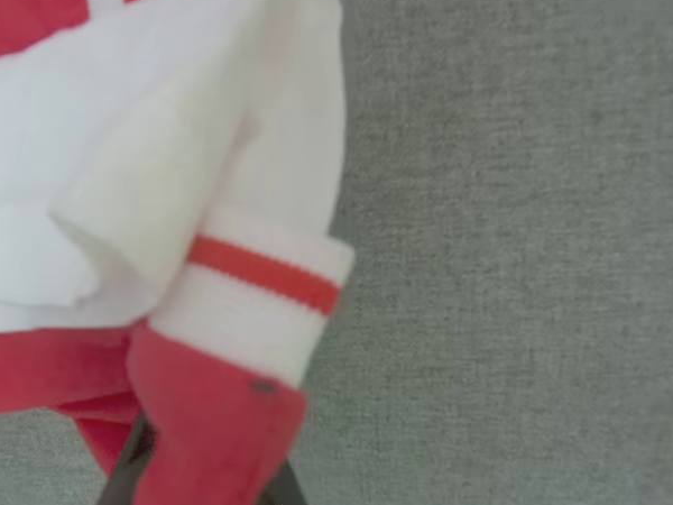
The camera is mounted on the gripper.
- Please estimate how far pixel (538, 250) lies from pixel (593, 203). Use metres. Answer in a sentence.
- It's about 0.014 m.
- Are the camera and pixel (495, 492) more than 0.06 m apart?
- Yes
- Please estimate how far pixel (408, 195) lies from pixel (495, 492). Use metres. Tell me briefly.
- Approximately 0.070 m.
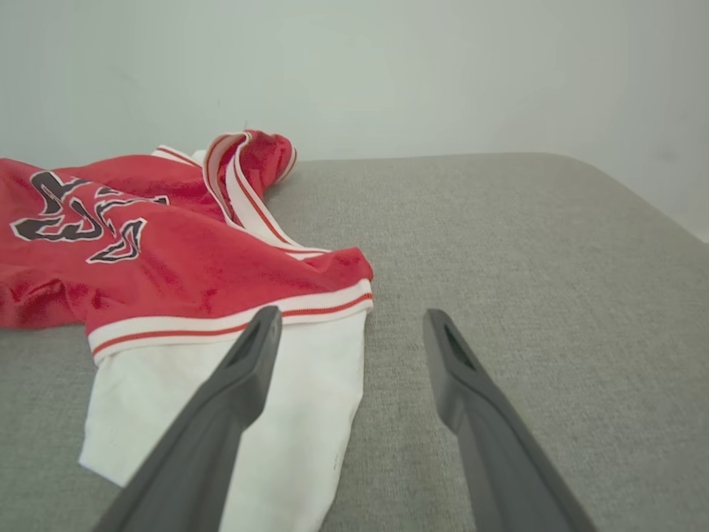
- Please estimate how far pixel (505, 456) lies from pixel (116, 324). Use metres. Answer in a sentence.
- It's about 0.196 m.
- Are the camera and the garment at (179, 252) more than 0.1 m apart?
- Yes
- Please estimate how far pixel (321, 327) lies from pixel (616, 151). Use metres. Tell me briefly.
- Approximately 0.695 m.
